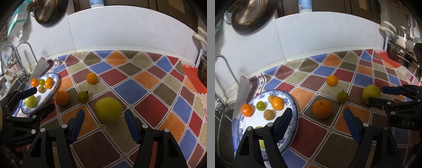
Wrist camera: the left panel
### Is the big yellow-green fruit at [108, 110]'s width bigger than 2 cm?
Yes

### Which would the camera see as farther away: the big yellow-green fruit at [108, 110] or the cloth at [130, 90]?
cloth

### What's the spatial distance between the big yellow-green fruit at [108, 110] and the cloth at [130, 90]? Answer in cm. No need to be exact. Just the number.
10

